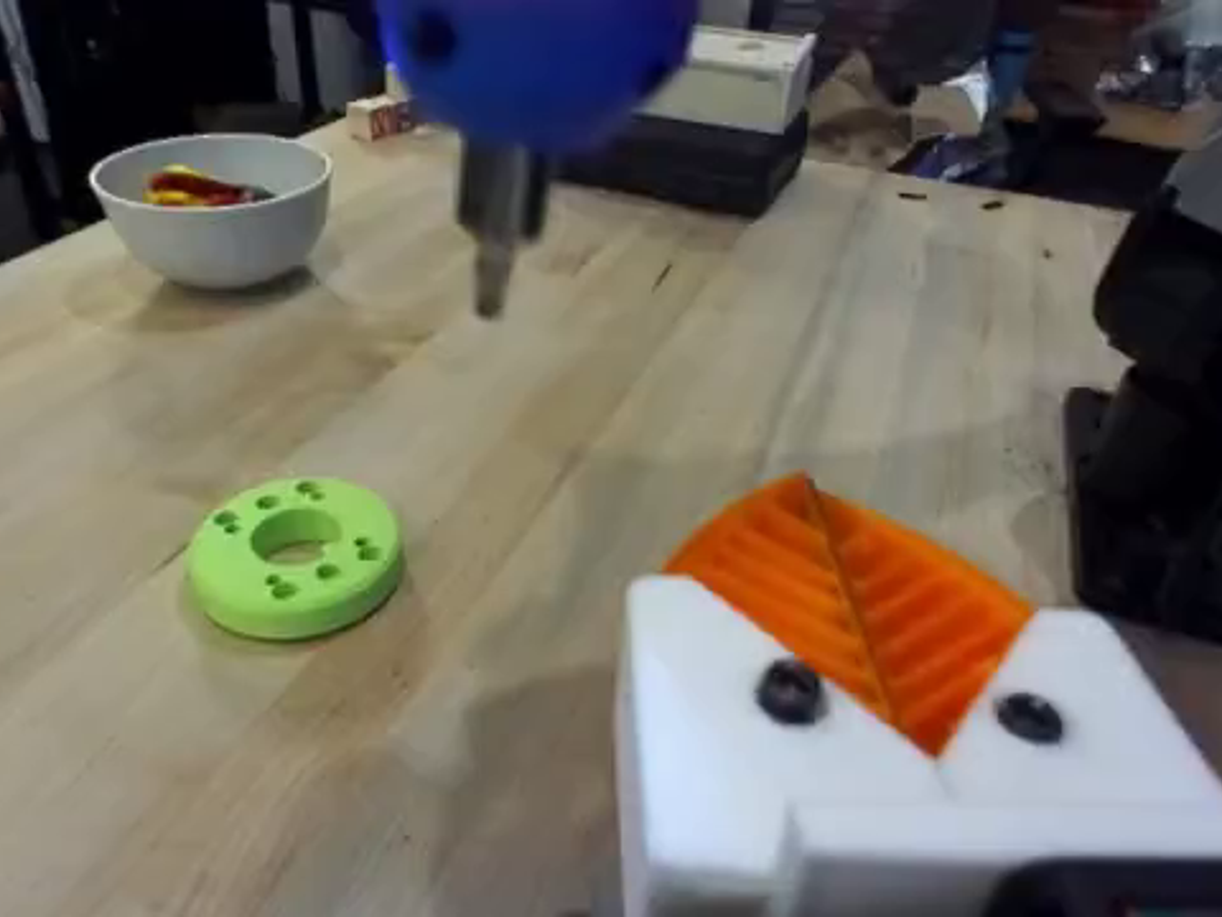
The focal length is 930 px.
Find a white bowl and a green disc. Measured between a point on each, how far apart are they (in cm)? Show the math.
White bowl: at (215, 245), depth ≈ 57.6 cm
Green disc: at (294, 548), depth ≈ 41.7 cm
Gap across the image ≈ 20.0 cm
Depth gap = 57.6 - 41.7 = 15.9 cm
Distance = √(gap across the image² + depth gap²) = √(20.0² + 15.9²) = 25.6 cm
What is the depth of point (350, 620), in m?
0.380
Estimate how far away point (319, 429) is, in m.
0.503
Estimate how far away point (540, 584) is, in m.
0.413
